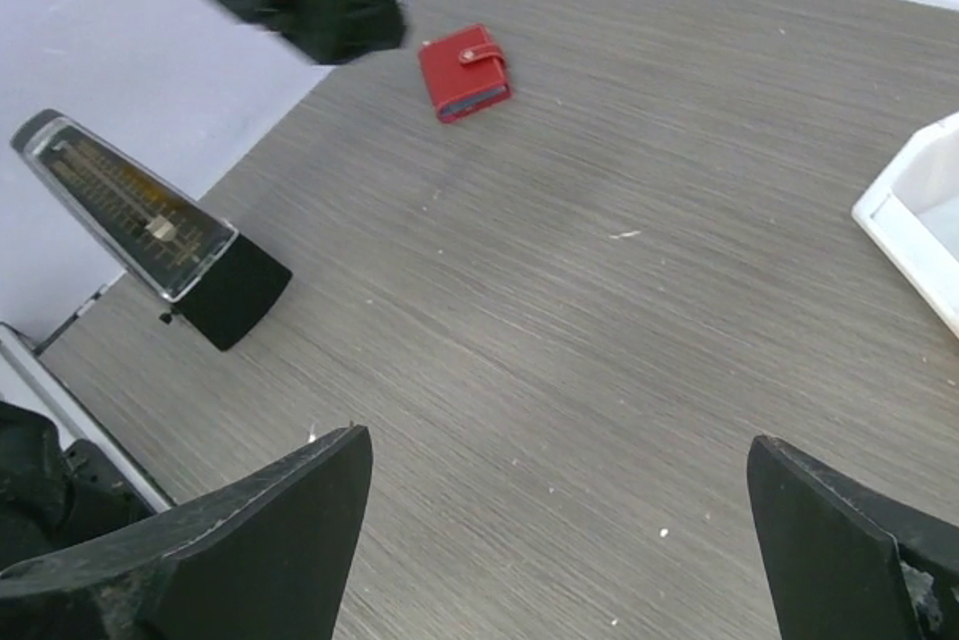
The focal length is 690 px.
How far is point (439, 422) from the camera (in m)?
0.507
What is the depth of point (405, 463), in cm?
49.7
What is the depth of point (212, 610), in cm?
8.6
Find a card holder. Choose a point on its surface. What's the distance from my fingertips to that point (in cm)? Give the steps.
Where the fingertips would meet: pixel (551, 448), depth ≈ 14.9 cm
Card holder: pixel (461, 70), depth ≈ 66.5 cm
Forward = object depth - fingertip depth = 66.5 - 14.9 = 51.6 cm
Right of the fingertips ≈ -9.9 cm
Down from the fingertips ≈ -30.9 cm
Straight-line distance = sqrt(forward^2 + right^2 + down^2) = sqrt(51.6^2 + (-9.9)^2 + (-30.9)^2) = 61.0 cm
